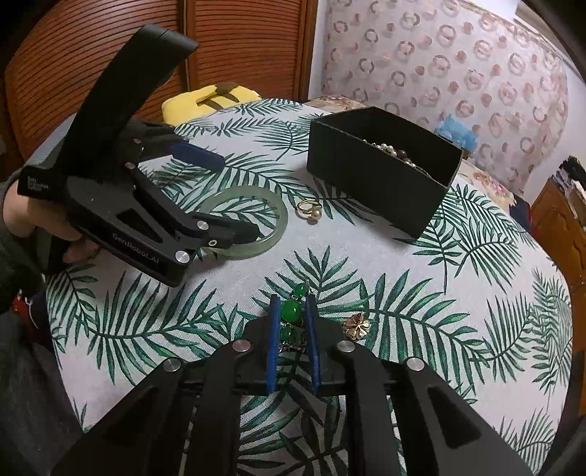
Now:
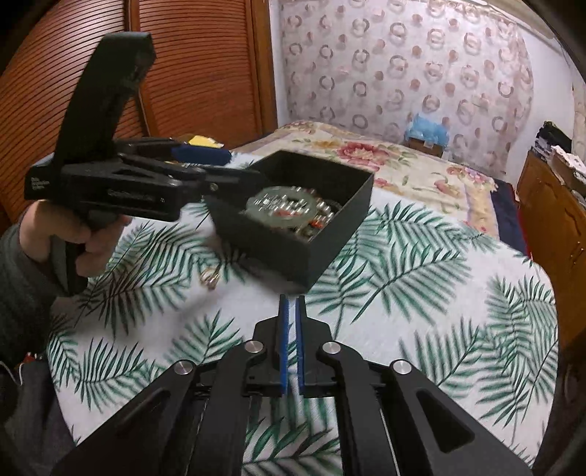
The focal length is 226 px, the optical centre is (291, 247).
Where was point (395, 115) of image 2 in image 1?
[428, 111]
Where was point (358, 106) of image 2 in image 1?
[393, 94]
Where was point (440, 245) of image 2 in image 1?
[500, 230]
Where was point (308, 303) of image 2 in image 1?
[418, 252]
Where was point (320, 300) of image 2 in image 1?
[427, 252]
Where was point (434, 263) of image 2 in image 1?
[499, 243]
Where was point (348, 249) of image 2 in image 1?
[438, 213]
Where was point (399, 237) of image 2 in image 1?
[472, 214]
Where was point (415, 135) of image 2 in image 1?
[444, 134]
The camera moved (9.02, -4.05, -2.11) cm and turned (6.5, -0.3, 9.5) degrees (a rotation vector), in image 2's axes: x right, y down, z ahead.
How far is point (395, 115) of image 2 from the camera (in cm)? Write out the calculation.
Match in image 1: (428, 111)
Lens distortion: too large to triangulate
Depth by eye ≈ 156.2 cm
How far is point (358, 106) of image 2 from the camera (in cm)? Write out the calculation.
Match in image 1: (393, 94)
Lens distortion: too large to triangulate
Depth by eye ≈ 167.7 cm
